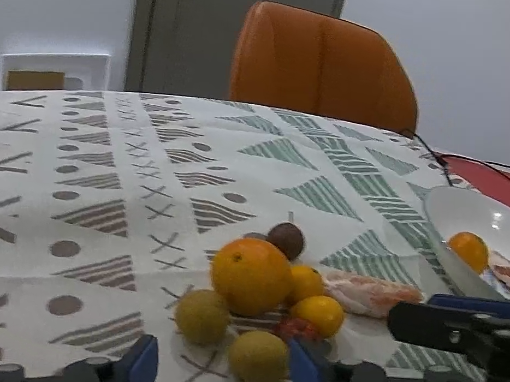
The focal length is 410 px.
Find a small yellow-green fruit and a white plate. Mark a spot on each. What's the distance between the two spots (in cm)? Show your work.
Small yellow-green fruit: pixel (201, 312), depth ≈ 18.7 cm
White plate: pixel (455, 211), depth ≈ 33.9 cm
Difference across the image ≈ 23.6 cm
Depth difference = 33.9 − 18.7 = 15.2 cm
Total distance = √(difference across the image² + depth difference²) = √(23.6² + 15.2²) = 28.1 cm
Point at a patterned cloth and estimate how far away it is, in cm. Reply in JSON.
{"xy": [37, 231], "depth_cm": 23.3}
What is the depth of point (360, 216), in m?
0.336
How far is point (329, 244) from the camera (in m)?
0.287
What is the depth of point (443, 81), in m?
1.072
